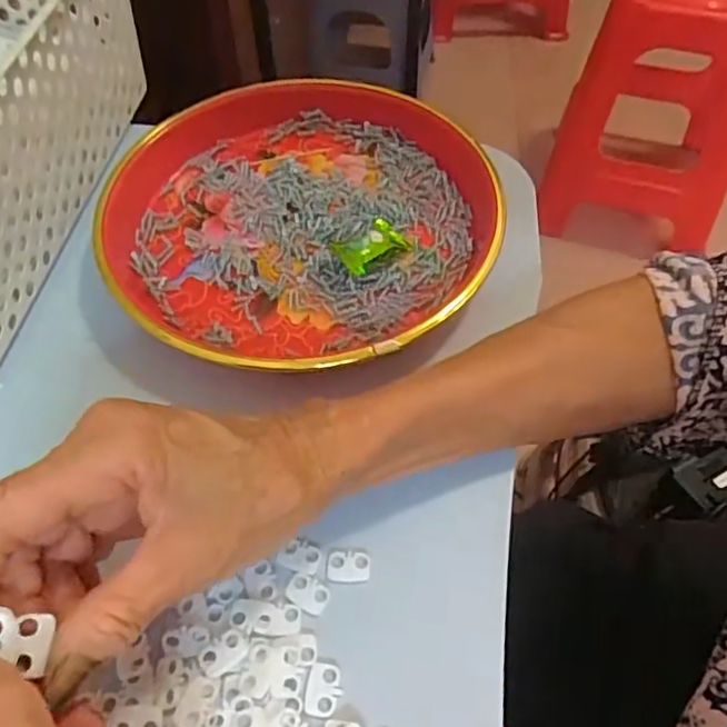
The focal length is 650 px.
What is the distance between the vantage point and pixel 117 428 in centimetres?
20.5

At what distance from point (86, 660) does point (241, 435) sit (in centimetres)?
8.2

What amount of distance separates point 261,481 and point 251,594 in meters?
0.073

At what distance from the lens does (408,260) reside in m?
0.364

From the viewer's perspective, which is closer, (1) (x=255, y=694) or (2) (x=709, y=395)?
(1) (x=255, y=694)

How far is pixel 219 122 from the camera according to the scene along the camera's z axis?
423 mm

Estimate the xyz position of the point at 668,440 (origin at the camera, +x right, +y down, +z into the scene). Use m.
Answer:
(0.148, 0.038, 0.317)

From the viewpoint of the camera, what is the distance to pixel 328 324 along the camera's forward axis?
1.127ft

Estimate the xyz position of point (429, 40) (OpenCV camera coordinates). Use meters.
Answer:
(0.211, -1.031, 2.082)

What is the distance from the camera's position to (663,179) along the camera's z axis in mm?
1293

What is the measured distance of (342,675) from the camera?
0.251m

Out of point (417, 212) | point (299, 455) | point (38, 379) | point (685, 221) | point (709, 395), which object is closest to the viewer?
point (299, 455)

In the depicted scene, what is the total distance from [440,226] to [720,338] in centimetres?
16.2

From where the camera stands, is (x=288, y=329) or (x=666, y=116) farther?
(x=666, y=116)

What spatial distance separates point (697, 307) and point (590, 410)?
0.216ft

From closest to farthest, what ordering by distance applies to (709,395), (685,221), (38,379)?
(709,395) → (38,379) → (685,221)

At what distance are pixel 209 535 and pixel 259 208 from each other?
9.28 inches

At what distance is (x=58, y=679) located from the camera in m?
0.192

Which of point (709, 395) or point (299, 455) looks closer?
point (299, 455)

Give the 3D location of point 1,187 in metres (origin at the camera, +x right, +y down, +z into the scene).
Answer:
(-0.175, -0.085, 0.315)

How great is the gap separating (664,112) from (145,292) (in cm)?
161.5

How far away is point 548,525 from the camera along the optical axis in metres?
0.501

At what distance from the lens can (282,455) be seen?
22.7 cm
